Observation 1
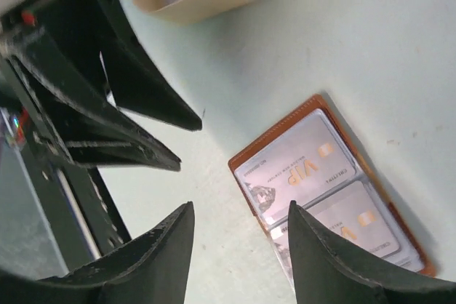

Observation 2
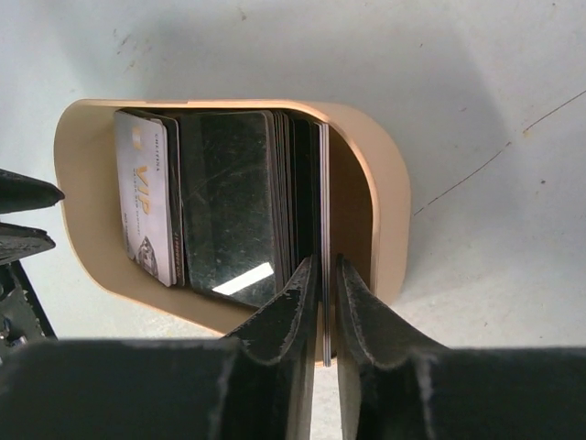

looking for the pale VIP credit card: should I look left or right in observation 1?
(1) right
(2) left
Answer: 1
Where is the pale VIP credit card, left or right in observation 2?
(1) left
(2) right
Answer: 1
